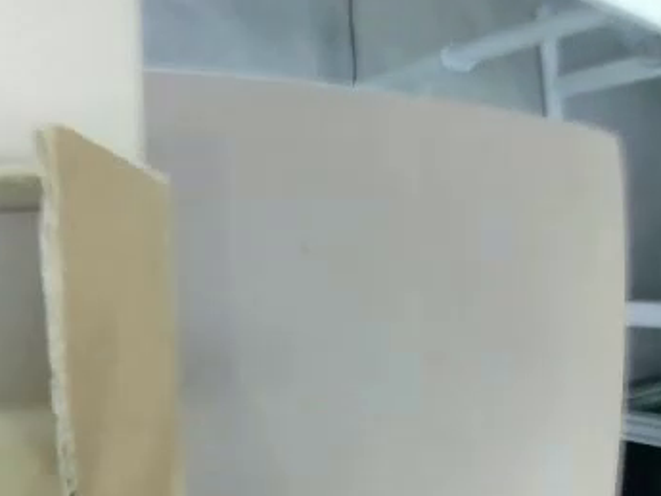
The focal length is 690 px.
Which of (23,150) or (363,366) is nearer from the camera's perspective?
(23,150)

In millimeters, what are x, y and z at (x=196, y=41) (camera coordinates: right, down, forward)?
(-238, -383, 1221)

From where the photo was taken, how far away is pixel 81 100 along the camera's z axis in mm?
230

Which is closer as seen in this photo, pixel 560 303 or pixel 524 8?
pixel 560 303

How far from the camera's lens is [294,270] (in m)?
0.380

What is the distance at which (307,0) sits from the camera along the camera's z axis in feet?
4.405

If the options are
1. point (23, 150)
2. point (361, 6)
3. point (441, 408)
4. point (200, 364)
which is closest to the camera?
point (23, 150)

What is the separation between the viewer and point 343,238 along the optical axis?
39.8 cm

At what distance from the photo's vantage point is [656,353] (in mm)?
1778

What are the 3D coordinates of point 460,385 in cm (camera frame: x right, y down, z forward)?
(8.6, 8.8, 44.1)

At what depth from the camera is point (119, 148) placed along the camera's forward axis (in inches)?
9.31

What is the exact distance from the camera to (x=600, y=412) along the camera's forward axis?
52.0 cm

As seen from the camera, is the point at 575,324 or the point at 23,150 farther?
the point at 575,324

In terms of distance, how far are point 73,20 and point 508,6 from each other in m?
1.594

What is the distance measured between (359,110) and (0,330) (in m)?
0.235

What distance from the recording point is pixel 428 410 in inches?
16.77

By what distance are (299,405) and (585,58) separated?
159.3 centimetres

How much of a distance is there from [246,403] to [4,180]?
197mm

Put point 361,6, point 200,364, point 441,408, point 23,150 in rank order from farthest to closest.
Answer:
point 361,6
point 441,408
point 200,364
point 23,150

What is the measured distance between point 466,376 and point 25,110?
1.061 ft

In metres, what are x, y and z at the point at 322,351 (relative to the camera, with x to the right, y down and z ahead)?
(-0.004, 0.058, 0.387)

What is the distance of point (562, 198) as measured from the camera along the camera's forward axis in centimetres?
49.8

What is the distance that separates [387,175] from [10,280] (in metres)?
0.224
